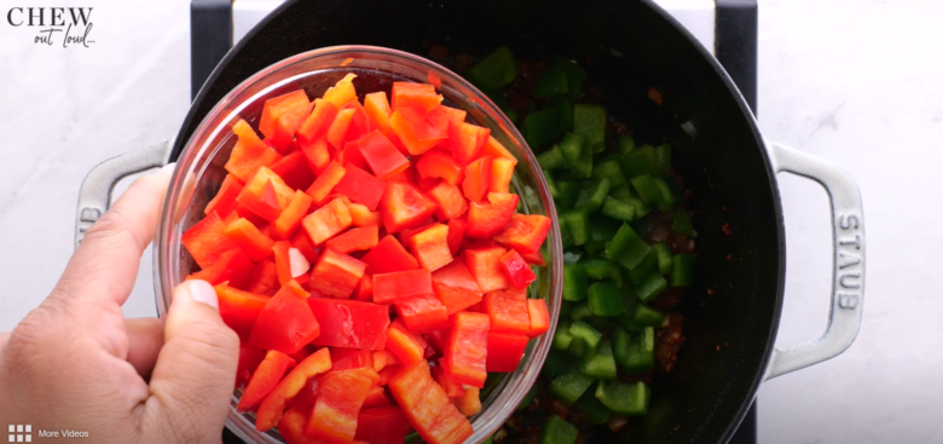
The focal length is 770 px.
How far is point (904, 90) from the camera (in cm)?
41.8
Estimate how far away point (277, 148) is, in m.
0.30
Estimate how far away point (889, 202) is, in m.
0.42
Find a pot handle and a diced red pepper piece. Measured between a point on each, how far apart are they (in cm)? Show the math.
Pot handle: at (842, 261), depth ~ 33.5 cm
Diced red pepper piece: at (290, 388), depth ~ 26.8 cm
Difference in the image plane ~ 22.7 cm
Depth difference = 33.5 - 26.8 = 6.7 cm
Distance = sqrt(difference in the image plane**2 + depth difference**2) = sqrt(22.7**2 + 6.7**2) = 23.7 cm
